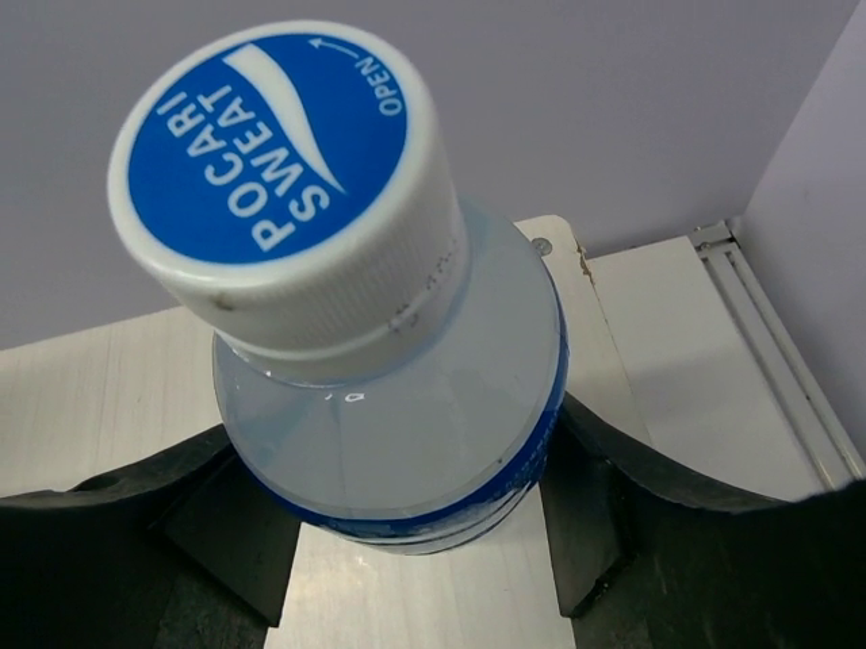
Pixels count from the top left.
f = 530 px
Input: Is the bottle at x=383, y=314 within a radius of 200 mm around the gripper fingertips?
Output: yes
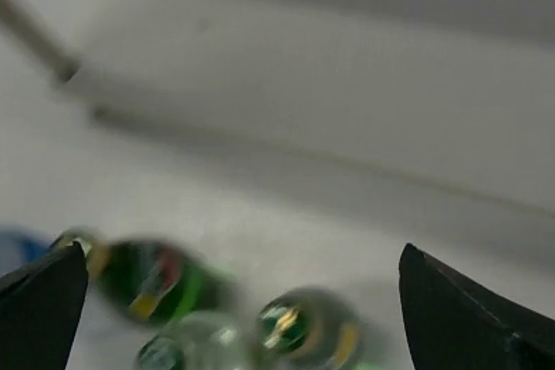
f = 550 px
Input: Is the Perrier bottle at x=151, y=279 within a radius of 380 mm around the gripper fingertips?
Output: yes
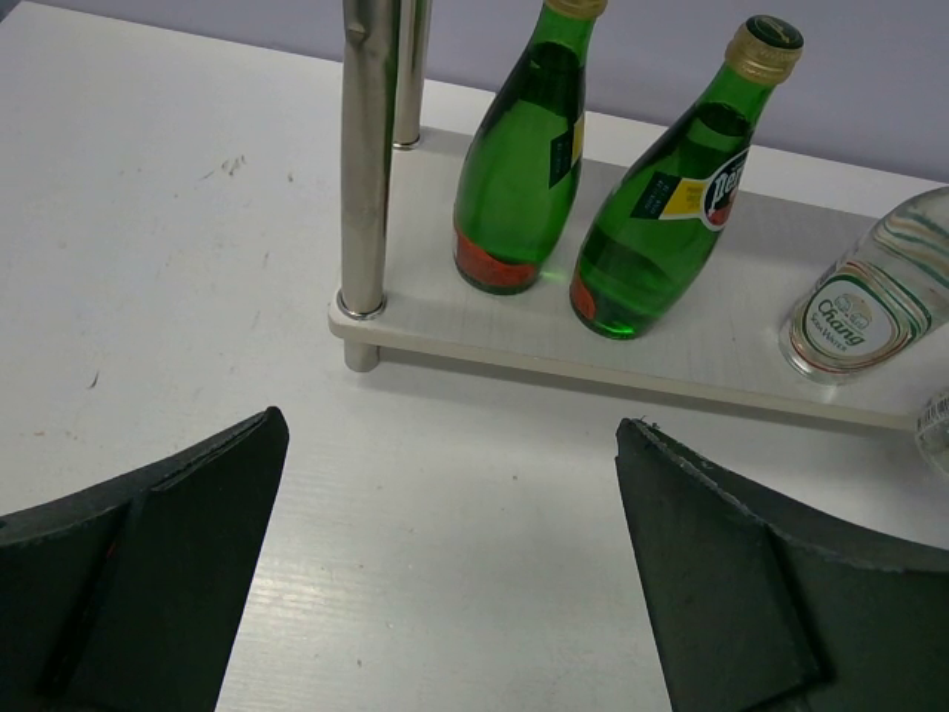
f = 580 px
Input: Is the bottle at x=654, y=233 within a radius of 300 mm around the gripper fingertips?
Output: yes
